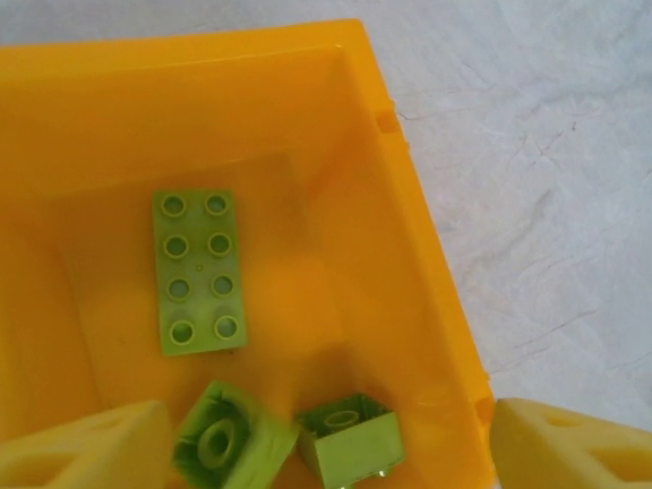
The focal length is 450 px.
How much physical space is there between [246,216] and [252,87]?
64mm

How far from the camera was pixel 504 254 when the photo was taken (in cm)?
23.1

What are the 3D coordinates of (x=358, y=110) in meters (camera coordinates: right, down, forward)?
(0.010, -0.043, 0.142)

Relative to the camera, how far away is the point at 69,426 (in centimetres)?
7.6

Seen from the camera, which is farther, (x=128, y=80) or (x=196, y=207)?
(x=196, y=207)

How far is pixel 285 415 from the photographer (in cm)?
17.9

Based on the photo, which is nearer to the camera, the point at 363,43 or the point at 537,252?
the point at 363,43

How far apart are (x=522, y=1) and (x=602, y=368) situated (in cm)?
21.9

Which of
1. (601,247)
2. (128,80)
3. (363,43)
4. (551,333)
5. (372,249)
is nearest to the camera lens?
(128,80)

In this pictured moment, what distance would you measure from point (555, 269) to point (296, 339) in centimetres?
14.9

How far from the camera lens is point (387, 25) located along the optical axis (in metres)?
0.236

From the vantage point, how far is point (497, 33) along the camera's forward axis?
259 millimetres

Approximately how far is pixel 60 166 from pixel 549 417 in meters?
0.156

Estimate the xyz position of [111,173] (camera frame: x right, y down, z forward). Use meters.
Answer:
(-0.079, -0.026, 0.164)

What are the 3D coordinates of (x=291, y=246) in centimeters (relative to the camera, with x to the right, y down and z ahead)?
(-1.5, 0.1, 19.3)

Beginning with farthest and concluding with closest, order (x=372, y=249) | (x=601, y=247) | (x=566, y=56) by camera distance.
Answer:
(x=566, y=56) → (x=601, y=247) → (x=372, y=249)

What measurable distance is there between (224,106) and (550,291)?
0.191m

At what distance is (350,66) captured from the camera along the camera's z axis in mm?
137

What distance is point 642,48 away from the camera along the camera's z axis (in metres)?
0.297

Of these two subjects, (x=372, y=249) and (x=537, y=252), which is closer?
(x=372, y=249)

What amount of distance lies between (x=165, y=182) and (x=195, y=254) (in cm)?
3.3

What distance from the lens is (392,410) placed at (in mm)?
164

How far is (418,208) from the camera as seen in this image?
0.134 m
